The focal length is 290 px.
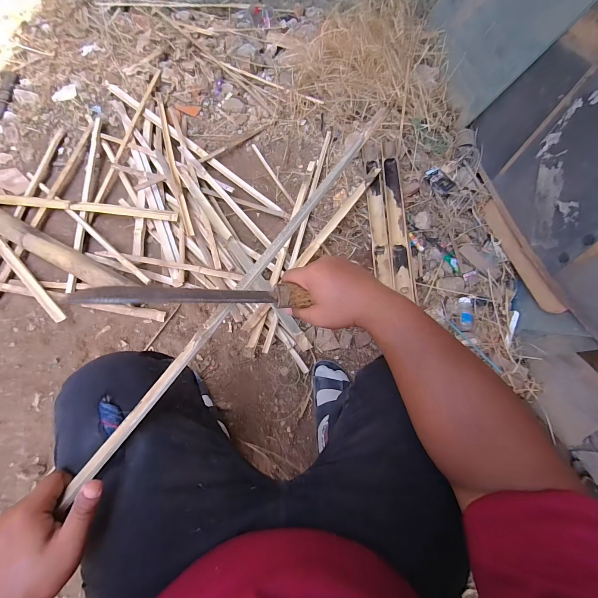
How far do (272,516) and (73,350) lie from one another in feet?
2.491

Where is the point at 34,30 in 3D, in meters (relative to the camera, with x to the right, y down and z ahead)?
(-1.230, -1.248, 1.367)

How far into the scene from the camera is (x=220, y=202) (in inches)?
40.06

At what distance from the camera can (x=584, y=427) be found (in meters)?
0.723

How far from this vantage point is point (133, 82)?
1.215 metres

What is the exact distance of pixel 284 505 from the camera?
1.202 ft

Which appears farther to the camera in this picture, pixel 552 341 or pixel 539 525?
pixel 552 341

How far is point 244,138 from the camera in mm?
1179

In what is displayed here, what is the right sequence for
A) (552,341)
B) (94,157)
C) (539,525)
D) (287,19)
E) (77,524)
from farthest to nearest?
(287,19)
(94,157)
(552,341)
(77,524)
(539,525)

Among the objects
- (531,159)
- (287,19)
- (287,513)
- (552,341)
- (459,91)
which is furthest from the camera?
(287,19)

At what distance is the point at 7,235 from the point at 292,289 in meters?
1.064

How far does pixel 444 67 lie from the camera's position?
128.9cm

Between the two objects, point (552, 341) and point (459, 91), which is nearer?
point (552, 341)

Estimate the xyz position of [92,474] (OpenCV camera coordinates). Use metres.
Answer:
(-0.221, 0.189, 0.316)

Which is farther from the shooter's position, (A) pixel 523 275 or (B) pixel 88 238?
(B) pixel 88 238

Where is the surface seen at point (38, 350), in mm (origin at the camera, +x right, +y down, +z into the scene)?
(-720, 144, 813)

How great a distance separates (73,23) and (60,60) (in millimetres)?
268

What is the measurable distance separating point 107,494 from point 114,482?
0.48 inches

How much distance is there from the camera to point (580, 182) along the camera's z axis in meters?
0.721

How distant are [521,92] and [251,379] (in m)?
1.280

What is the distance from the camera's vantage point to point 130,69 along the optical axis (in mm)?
1228

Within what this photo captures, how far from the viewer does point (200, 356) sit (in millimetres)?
825

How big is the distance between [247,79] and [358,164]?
0.653 m
